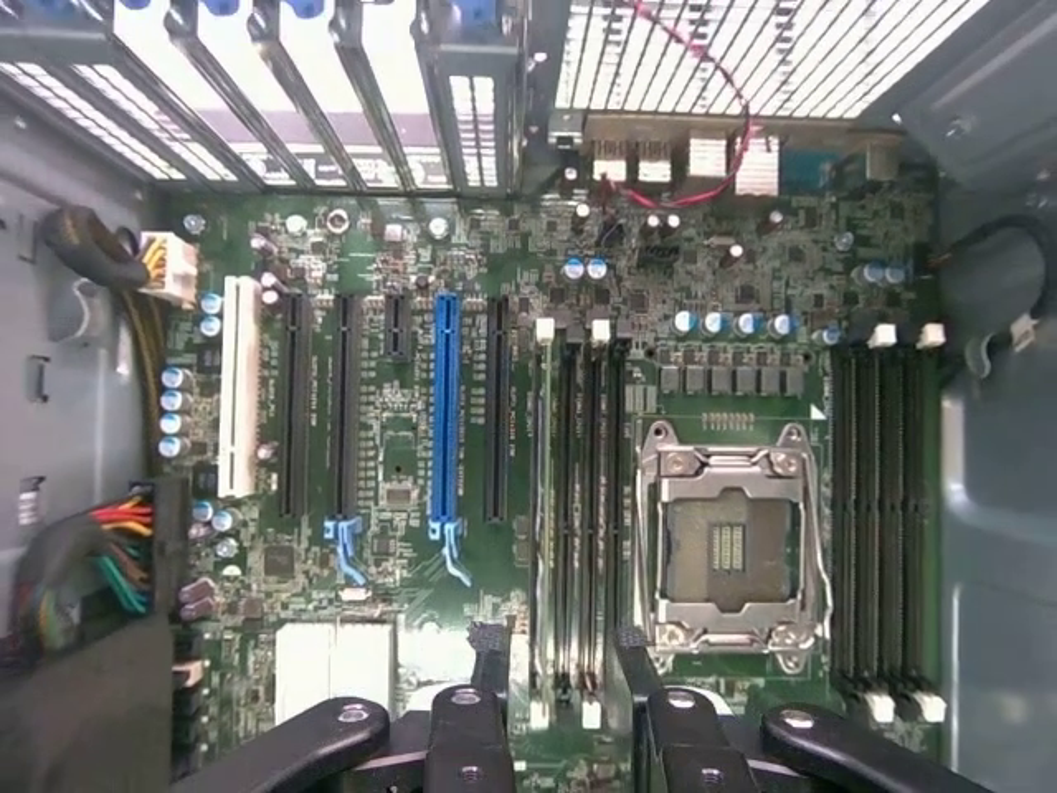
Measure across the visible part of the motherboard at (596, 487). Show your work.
True size ~ 30.4 cm
Endpoints: (197, 498), (934, 478)
Apparent size = sqrt((934 - 197)**2 + (498 - 478)**2) = 737 px
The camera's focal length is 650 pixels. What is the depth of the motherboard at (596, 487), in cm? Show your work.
Distance = focal length * true size / apparent size = 650 * 30.4 / 737 = 26.8 cm
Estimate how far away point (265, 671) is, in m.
0.260
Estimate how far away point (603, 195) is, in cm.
26.3
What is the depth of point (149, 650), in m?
0.223
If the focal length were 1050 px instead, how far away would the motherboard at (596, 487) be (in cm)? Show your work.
Distance = focal length * true size / apparent size = 1050 * 30.4 / 737 = 43.3 cm
